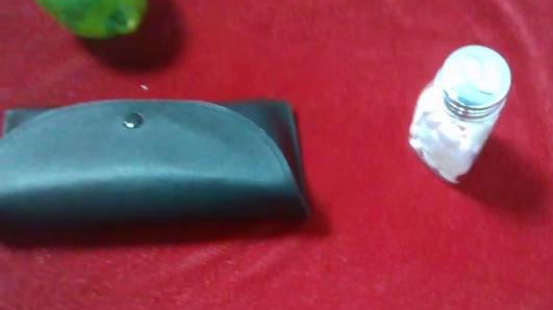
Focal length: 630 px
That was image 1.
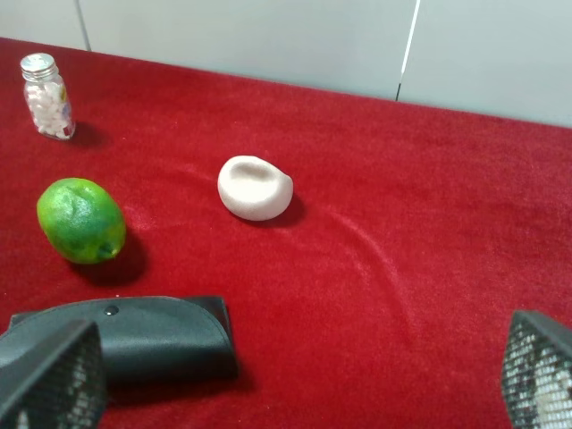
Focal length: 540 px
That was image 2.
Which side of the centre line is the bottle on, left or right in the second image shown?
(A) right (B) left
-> B
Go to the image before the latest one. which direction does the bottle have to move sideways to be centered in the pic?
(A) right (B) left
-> B
